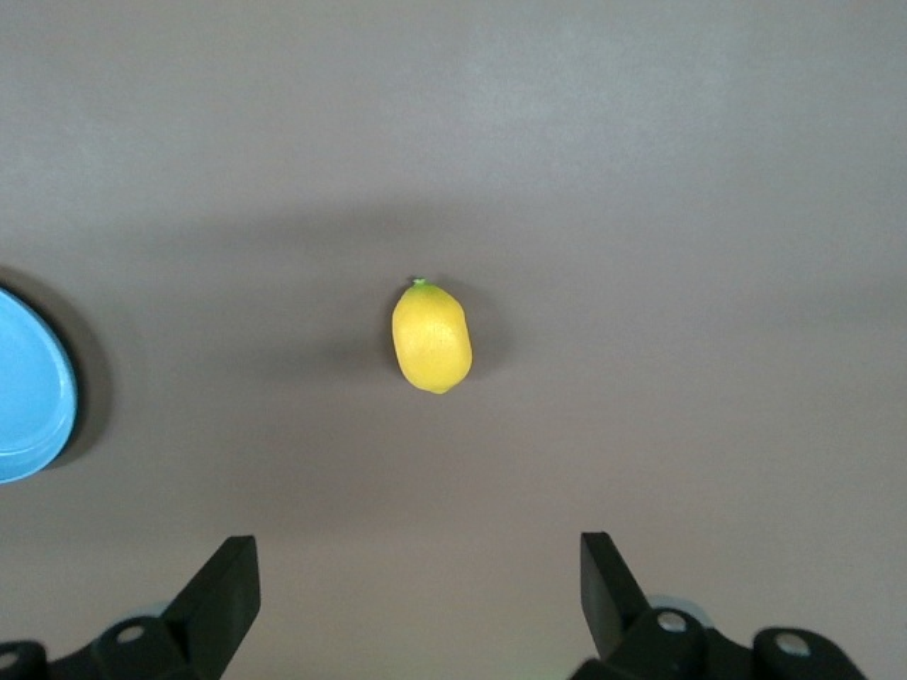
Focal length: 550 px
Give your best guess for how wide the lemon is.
0.057 metres
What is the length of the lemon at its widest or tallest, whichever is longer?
0.094 metres
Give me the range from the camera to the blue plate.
0.480 metres
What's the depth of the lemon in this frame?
0.415 metres
